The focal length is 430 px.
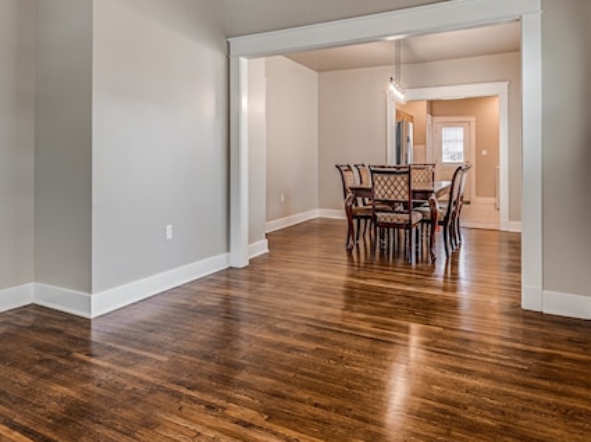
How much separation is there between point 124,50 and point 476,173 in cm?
954

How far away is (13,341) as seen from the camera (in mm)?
2565

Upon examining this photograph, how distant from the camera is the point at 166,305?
3205mm

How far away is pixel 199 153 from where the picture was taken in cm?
388

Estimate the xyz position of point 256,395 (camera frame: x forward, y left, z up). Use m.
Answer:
(1.98, 0.18, -0.77)

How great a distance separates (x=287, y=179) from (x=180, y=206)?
138 inches

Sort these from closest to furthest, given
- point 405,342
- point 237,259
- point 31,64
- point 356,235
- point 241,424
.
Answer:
1. point 241,424
2. point 405,342
3. point 31,64
4. point 237,259
5. point 356,235

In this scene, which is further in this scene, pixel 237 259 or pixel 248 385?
pixel 237 259

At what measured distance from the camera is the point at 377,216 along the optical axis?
15.8 feet

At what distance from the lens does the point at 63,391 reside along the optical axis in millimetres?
2012

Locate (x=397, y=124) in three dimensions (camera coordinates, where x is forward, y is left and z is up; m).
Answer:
(7.55, -1.82, 1.75)

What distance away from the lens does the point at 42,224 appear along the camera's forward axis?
3.17 meters

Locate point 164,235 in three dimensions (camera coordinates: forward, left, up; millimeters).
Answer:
(3532, 1083, -109)

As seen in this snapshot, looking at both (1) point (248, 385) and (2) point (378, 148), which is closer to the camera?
(1) point (248, 385)

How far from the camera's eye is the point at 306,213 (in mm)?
7756

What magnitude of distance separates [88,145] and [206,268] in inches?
64.1

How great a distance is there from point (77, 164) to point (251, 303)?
1.59 m

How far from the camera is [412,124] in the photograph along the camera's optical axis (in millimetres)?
9189

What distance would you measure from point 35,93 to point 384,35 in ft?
9.07

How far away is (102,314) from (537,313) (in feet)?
9.86

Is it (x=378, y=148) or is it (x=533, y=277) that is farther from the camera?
(x=378, y=148)

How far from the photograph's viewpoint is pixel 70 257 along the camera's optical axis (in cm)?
304

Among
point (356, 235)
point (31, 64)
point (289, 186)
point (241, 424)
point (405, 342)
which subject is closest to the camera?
point (241, 424)
